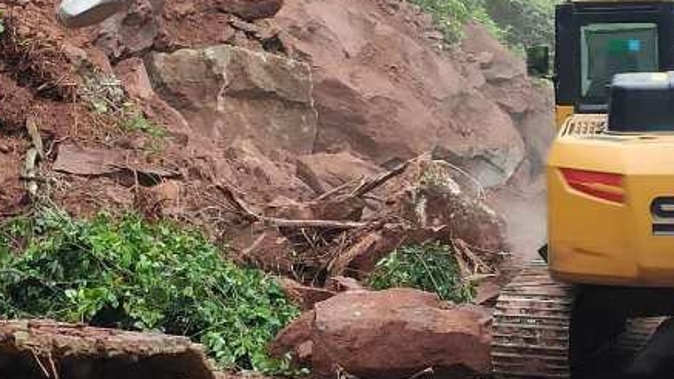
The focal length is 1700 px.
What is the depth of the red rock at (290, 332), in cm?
1038.3
